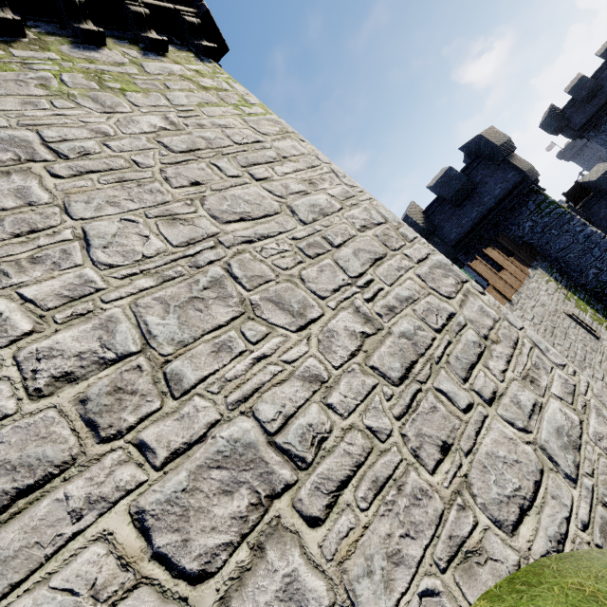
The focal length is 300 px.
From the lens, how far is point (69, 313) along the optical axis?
2125mm

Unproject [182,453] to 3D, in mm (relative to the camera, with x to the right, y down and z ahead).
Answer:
(-738, 917, 1852)

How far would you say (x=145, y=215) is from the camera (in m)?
2.90

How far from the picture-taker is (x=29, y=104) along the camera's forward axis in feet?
10.8

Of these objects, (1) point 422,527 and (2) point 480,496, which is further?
(2) point 480,496

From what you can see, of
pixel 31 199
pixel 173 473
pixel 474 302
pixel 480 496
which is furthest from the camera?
pixel 474 302

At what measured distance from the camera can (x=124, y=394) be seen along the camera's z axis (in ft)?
6.37

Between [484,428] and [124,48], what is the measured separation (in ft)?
23.6

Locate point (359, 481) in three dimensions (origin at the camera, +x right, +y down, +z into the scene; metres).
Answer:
(0.39, 1.23, 2.10)

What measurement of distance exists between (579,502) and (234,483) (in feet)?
9.60

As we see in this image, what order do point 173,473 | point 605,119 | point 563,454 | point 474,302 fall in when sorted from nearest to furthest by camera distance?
1. point 173,473
2. point 563,454
3. point 474,302
4. point 605,119

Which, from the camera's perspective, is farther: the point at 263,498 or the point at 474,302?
the point at 474,302

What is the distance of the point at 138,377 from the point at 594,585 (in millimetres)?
3144

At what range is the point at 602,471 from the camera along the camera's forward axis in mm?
2879

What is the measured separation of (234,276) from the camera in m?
2.81

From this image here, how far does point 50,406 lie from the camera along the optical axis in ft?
5.82

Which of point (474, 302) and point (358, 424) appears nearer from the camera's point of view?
point (358, 424)

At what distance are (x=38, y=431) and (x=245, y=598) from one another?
56.5 inches

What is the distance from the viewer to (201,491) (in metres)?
1.77

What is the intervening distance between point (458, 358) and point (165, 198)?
3.45 meters

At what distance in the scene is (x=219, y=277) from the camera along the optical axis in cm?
275

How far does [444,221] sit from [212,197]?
16.8m

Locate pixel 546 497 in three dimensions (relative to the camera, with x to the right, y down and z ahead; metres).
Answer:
(2.01, 1.61, 2.51)
